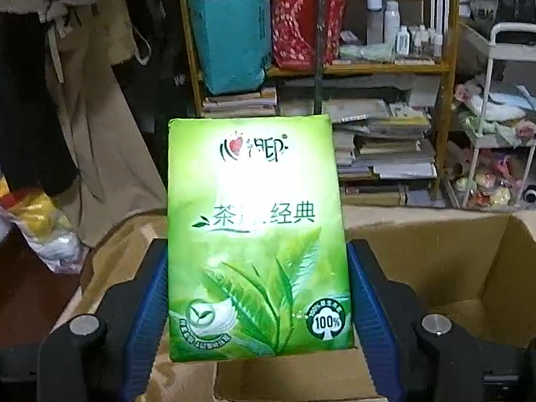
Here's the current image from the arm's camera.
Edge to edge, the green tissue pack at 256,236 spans 0.049 m.
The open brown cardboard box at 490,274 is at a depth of 0.317 m.
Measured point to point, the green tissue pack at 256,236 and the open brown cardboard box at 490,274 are 0.321 m apart.
